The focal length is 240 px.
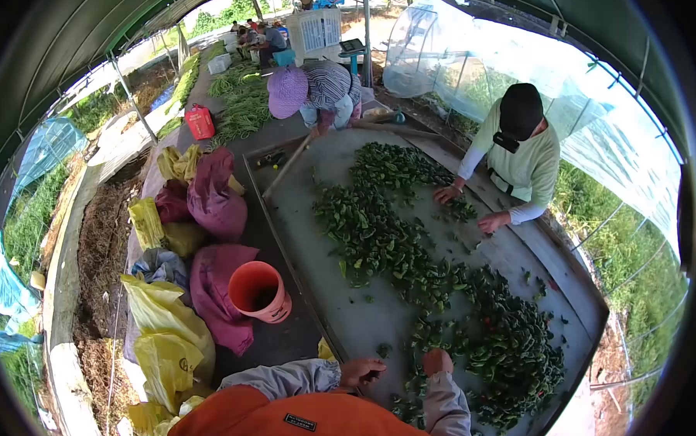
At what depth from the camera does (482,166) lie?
122.5 centimetres

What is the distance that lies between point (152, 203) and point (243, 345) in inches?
47.71

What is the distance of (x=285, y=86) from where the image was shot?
1151 mm

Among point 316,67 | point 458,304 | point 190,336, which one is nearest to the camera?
point 458,304

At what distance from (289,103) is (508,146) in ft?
3.74

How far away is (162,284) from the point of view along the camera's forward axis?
2.597 ft

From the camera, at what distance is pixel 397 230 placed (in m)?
0.96

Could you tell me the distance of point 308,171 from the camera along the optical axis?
3.954ft

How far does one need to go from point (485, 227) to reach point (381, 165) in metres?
0.61

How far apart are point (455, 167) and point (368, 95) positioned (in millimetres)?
2353

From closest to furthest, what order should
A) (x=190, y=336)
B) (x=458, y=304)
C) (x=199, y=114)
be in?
(x=458, y=304)
(x=190, y=336)
(x=199, y=114)

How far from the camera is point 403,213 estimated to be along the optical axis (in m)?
1.02

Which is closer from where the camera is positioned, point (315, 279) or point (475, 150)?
point (315, 279)

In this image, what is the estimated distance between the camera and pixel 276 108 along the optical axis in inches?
50.42

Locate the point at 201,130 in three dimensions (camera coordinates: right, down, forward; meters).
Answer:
(-1.828, -1.112, 2.427)

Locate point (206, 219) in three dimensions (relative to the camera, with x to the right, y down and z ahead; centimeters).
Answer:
(-99.6, 1.0, 147.0)

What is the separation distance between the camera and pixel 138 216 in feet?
4.31

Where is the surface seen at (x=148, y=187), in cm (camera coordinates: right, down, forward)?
(-260.5, -40.5, 228.2)

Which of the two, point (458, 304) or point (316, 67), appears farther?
point (316, 67)

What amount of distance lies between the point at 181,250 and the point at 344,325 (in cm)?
135.7

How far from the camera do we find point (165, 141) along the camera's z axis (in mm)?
2703

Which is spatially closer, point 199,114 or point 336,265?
point 336,265

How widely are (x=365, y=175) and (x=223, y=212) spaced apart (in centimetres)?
102.8
